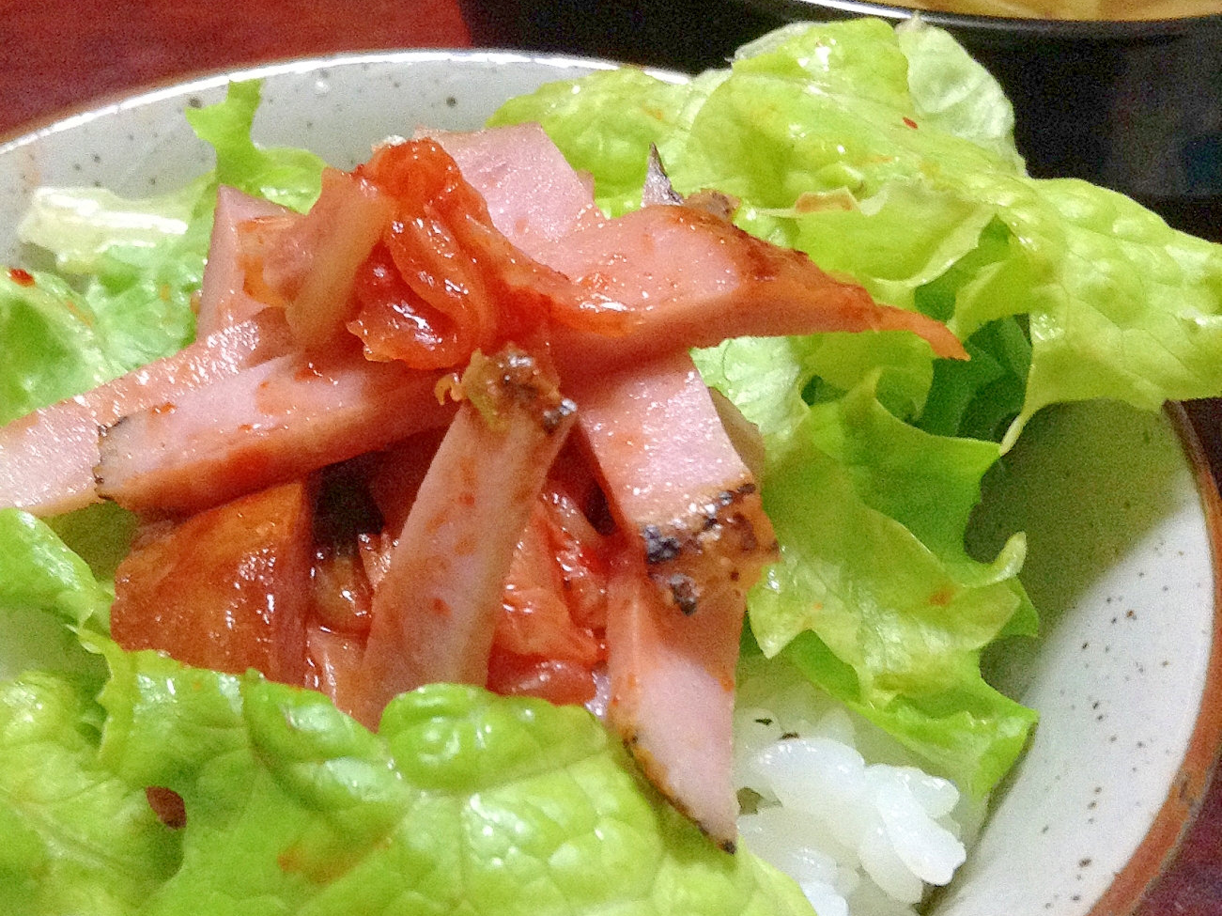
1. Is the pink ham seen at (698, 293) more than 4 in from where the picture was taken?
yes
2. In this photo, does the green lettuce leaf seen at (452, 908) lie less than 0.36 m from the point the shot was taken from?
yes
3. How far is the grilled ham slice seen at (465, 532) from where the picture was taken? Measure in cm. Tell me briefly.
The depth of the grilled ham slice seen at (465, 532) is 21 cm.
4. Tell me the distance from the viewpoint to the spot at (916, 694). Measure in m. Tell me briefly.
The spot at (916, 694) lies at roughly 0.23 m from the camera.
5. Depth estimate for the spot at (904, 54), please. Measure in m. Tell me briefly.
From the lens, the spot at (904, 54) is about 0.26 m away.
